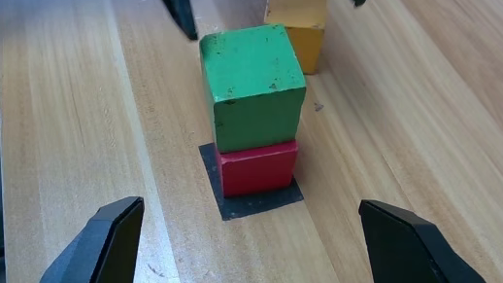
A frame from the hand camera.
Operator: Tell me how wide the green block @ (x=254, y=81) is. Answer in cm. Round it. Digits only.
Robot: 4
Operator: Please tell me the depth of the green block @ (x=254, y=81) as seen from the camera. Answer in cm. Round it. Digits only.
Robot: 17
